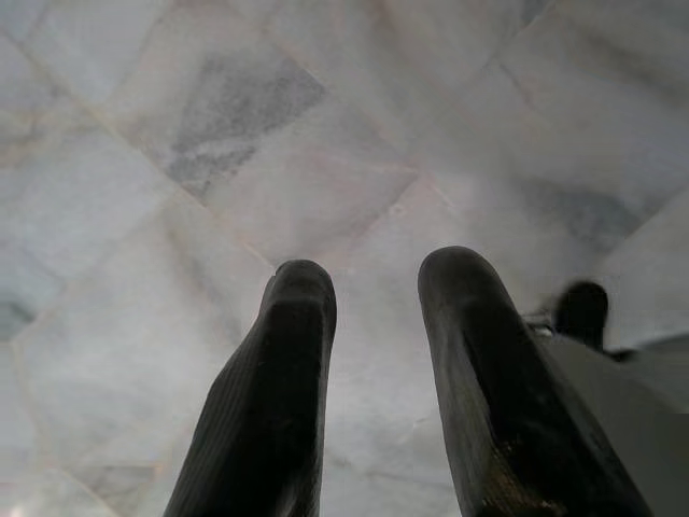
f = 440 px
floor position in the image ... 322,130
